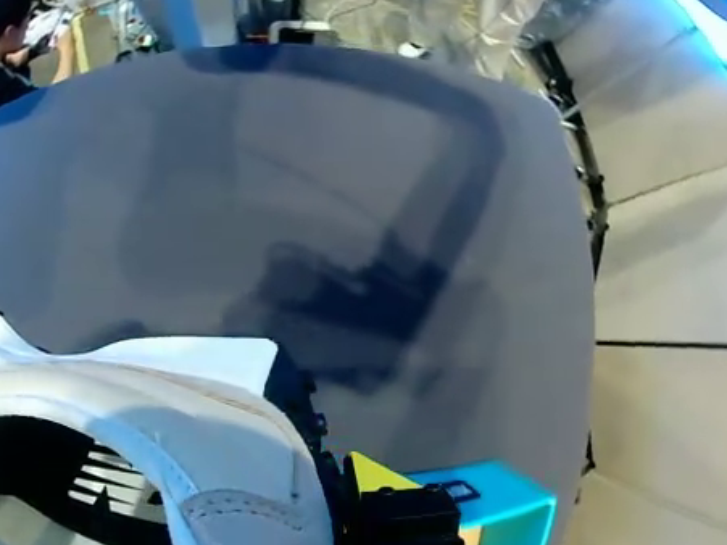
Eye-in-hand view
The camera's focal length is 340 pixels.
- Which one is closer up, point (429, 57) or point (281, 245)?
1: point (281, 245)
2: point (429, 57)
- 1
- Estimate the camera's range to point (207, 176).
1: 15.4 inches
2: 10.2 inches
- 1
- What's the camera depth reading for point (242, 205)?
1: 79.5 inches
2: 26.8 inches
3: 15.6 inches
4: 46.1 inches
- 3
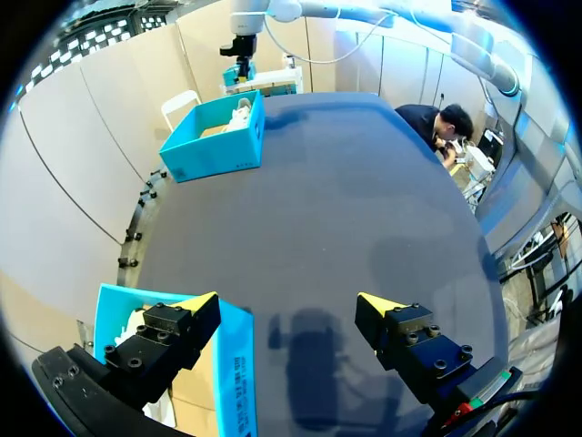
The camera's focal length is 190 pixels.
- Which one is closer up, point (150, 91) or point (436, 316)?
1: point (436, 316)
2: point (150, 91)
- 1
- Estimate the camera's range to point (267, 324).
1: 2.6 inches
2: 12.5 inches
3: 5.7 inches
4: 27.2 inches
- 2
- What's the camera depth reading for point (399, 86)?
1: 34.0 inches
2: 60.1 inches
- 2
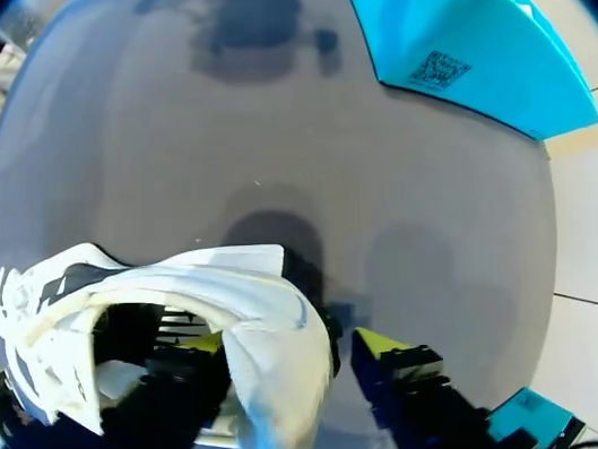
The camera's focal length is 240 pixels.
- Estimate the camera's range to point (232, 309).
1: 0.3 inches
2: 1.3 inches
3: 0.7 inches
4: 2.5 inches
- 4
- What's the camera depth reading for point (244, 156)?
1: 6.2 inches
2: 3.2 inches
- 1
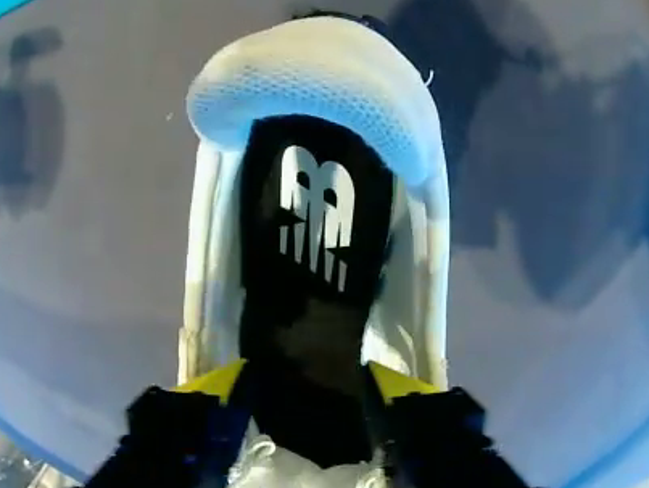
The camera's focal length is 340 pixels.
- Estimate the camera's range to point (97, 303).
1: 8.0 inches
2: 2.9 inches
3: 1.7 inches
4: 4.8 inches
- 1
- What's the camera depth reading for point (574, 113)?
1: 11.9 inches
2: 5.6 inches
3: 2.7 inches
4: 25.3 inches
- 2
